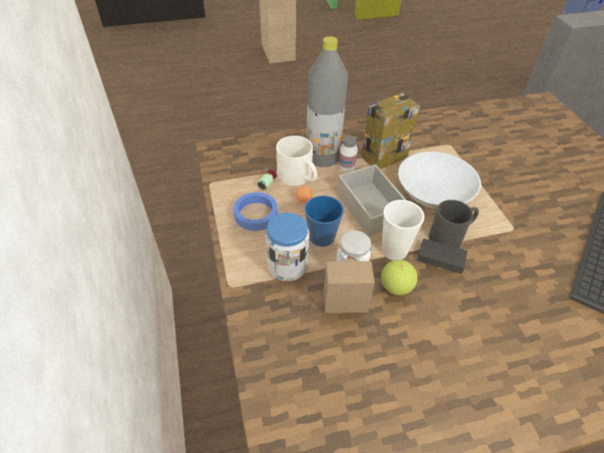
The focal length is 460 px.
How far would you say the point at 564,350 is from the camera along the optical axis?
32.96 inches

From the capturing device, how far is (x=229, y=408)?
1384 mm

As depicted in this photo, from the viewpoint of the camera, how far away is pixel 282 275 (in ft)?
2.982

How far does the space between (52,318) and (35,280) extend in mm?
54

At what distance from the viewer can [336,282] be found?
81.0cm

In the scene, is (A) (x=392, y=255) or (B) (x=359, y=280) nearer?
(B) (x=359, y=280)

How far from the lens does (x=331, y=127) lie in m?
1.078

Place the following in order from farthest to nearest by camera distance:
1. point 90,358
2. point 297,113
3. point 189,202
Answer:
point 297,113 > point 189,202 > point 90,358

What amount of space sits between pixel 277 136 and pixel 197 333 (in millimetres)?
733

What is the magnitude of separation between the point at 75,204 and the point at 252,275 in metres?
0.373

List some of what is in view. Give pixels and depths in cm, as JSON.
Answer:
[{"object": "battery", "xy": [266, 180], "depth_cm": 109.6}, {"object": "bin", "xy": [368, 195], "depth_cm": 109.7}, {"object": "box", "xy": [442, 256], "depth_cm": 95.0}]

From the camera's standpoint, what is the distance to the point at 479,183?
1059mm

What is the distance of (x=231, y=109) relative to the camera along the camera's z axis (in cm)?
244.0

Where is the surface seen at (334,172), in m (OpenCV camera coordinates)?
(0.082, -0.135, 1.154)

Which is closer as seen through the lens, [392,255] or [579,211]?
[392,255]

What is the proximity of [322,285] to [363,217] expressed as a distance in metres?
0.184

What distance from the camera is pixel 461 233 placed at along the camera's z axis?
37.45 inches

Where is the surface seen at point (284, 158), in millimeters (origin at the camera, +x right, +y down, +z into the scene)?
(-41, -156, 1067)
